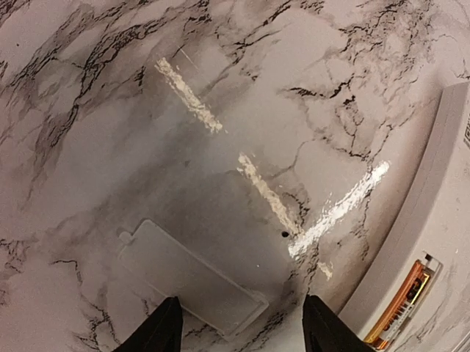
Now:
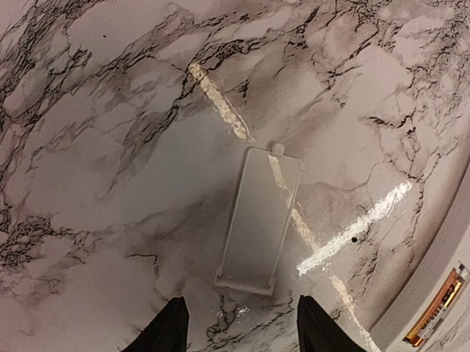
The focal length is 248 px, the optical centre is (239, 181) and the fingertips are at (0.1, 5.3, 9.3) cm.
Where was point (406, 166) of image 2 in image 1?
[346, 142]
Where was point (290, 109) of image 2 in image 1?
[191, 91]
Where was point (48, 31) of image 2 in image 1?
out of view
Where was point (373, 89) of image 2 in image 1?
[294, 55]
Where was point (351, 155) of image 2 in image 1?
[269, 134]
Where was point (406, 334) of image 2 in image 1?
[365, 337]
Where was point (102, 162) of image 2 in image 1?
[20, 171]
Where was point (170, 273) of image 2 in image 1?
[92, 279]
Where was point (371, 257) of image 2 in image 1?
[311, 252]
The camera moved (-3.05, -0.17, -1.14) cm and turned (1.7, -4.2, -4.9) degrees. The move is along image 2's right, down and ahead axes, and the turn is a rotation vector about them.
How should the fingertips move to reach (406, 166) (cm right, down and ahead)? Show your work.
Match in image 1: (346, 142)
Lens distortion: too large to triangulate
Depth ≈ 10.3 cm
Right of the camera ≈ 8.2 cm
Down from the camera ≈ -0.7 cm
From the fingertips = (right, down, depth) - fingertips = (8.2, -0.7, 10.3) - (0.1, 5.3, 9.3) = (8.1, -6.0, 1.0) cm
Would the fingertips close on that exact spot? no
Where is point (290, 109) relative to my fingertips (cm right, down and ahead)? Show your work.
Match in image 1: (191, 91)
Lens distortion: small
With the camera's turn undone = (191, 91) rotated by (-1.7, 4.2, 4.9) degrees = (217, 97)
Disparity in x = 217 - 290 = -73 px
Pixels from centre = 217 - 239 = -22 px
Depth = (focal length * move right - pixels from centre * move ahead) / disparity = (248 * (-3.05) - (-22) * (-1.14)) / (-73) = (-756.4 - 25.08) / (-73) = -781.48 / (-73) = 10.7 cm
Right of the camera = (x - centre x) * depth / focal length = (290 - 239) * 10.7 / 248 = 2.2 cm
Down from the camera = (y - centre y) * depth / focal length = (109 - 181) * 10.7 / 248 = -3.1 cm
From the fingertips = (right, down, depth) - fingertips = (2.2, -3.1, 10.7) - (0.1, 5.3, 9.3) = (2.1, -8.4, 1.4) cm
Would the fingertips close on that exact spot? no
